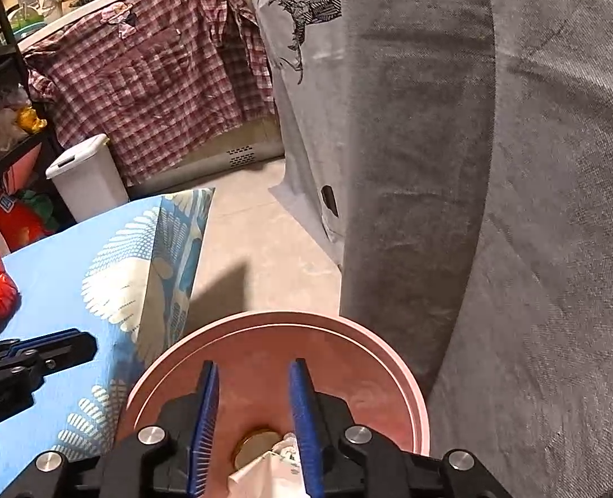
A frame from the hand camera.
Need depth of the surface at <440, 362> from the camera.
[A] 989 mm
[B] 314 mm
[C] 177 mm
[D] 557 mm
B

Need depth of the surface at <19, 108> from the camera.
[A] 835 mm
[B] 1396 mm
A

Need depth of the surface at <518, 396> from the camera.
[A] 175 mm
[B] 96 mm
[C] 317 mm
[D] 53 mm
A

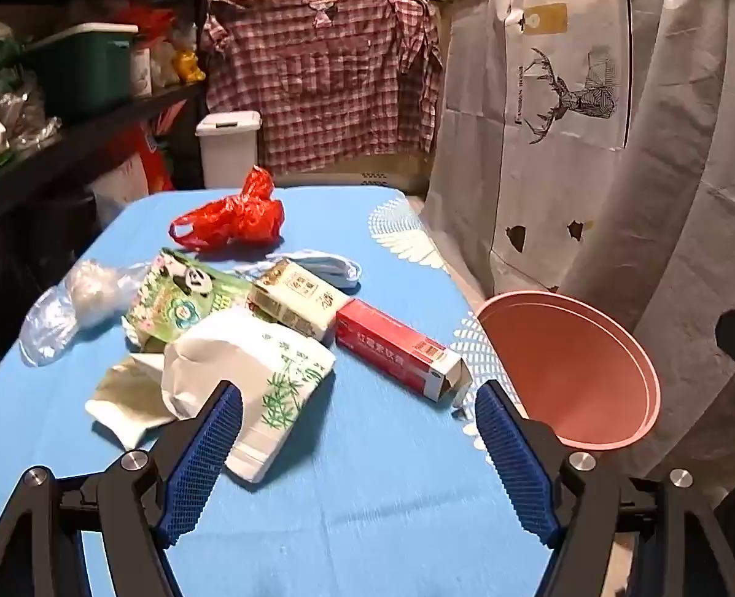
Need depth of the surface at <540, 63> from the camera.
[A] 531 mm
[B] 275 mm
A

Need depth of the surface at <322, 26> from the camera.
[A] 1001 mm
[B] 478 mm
A

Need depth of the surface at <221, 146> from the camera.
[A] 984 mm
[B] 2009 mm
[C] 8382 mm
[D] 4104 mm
A

